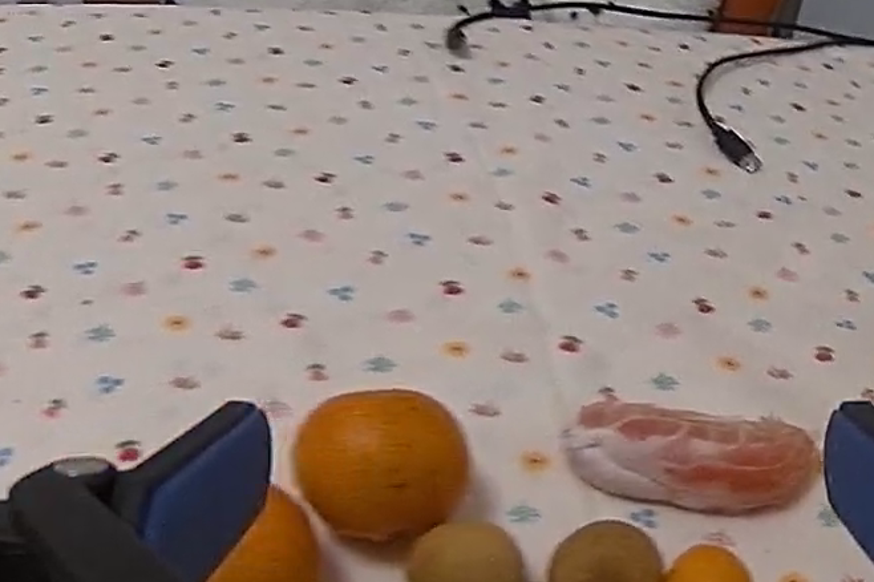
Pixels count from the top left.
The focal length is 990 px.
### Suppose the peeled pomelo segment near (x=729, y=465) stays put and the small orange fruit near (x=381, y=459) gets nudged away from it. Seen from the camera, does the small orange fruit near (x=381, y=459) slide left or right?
left

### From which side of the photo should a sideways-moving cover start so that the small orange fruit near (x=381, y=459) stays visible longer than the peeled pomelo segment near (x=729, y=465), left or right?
right

